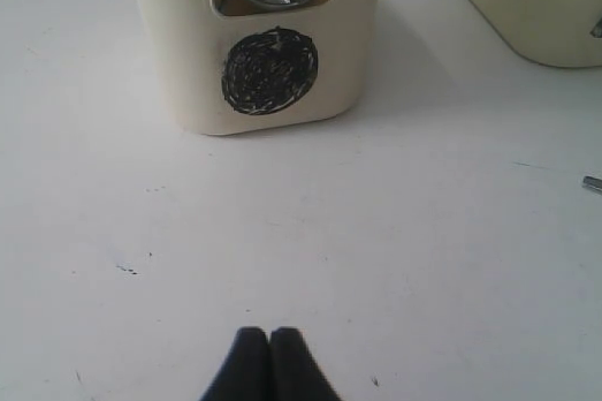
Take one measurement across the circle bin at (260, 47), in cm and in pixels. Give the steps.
True span ~ 14.8 cm
Edge pixels: (154, 50), (368, 50)
Span in the image = 368 - 154 = 214 px
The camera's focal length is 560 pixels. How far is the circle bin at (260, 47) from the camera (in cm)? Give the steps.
Distance from the camera = focal length * true span / span in the image = 560 * 14.8 / 214 = 38.7 cm
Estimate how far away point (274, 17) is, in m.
0.350
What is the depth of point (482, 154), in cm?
39.1
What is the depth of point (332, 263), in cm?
31.8
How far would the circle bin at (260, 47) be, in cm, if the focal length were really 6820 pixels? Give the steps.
Distance from the camera = focal length * true span / span in the image = 6820 * 14.8 / 214 = 471.7 cm
